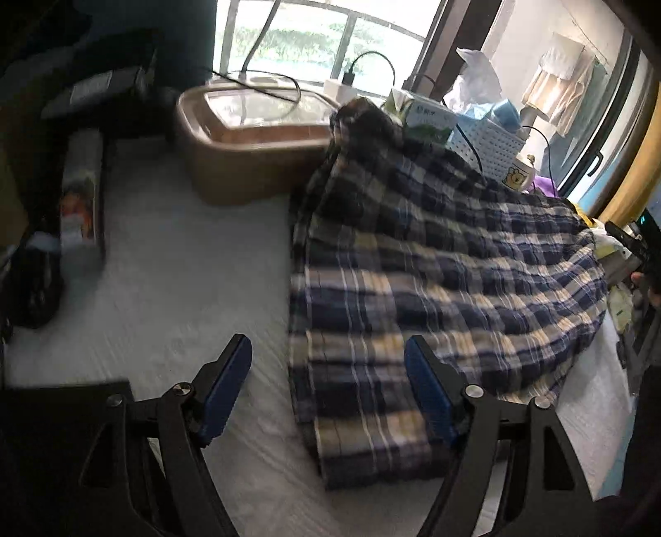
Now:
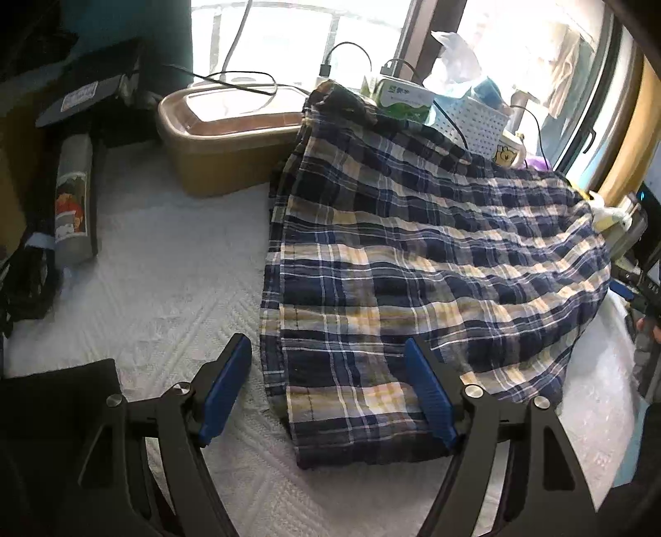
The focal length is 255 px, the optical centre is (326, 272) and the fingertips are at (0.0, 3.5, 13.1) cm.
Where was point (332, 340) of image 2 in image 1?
[358, 369]
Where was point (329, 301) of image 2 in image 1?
[355, 329]
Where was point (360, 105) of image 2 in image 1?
[388, 126]
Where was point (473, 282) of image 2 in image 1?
[483, 313]
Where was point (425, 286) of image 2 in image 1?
[442, 316]
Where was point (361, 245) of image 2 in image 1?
[383, 271]
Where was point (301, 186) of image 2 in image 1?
[326, 207]
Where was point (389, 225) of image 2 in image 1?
[408, 250]
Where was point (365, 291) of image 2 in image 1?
[389, 320]
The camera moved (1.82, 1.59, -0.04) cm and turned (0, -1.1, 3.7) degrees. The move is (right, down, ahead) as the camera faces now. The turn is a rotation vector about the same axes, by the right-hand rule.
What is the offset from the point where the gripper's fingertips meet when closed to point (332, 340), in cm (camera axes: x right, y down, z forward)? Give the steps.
Match in image 1: (358, 369)
Lens distortion: small
With the camera's turn undone = (358, 369) rotated by (0, 1.1, -3.7) degrees = (369, 367)
Shift in x = 369 - 332 = 37 px
Pixels from centre = 369 - 326 = 43 px
Depth = (focal length * move right - pixels from centre * move ahead) / shift = (255 * 1.82 - 43 * (-0.04)) / 37 = (464.1 - (-1.72)) / 37 = 465.82 / 37 = 12.6 cm
Right of the camera = (x - centre x) * depth / focal length = (332 - 326) * 12.6 / 255 = 0.3 cm
Down from the camera = (y - centre y) * depth / focal length = (340 - 272) * 12.6 / 255 = 3.4 cm
Offset = (right, down, depth) - fingertips = (0.3, 3.4, 12.6) - (0.0, 3.5, 13.1) = (0.3, -0.1, -0.5) cm
Between the fingers? yes
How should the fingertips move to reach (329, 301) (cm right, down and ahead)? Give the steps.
Match in image 1: (355, 329)
Lens distortion: small
With the camera's turn undone = (355, 329) rotated by (0, 1.1, -3.7) degrees = (364, 327)
Shift in x = 364 - 329 = 35 px
Pixels from centre = 364 - 326 = 38 px
Depth = (focal length * move right - pixels from centre * move ahead) / shift = (255 * 1.82 - 38 * (-0.04)) / 35 = (464.1 - (-1.52)) / 35 = 465.62 / 35 = 13.3 cm
Right of the camera = (x - centre x) * depth / focal length = (329 - 326) * 13.3 / 255 = 0.2 cm
Down from the camera = (y - centre y) * depth / focal length = (301 - 272) * 13.3 / 255 = 1.5 cm
Offset = (right, down, depth) - fingertips = (0.2, 1.5, 13.3) - (0.0, 3.5, 13.1) = (0.2, -2.0, 0.2) cm
Between the fingers? no
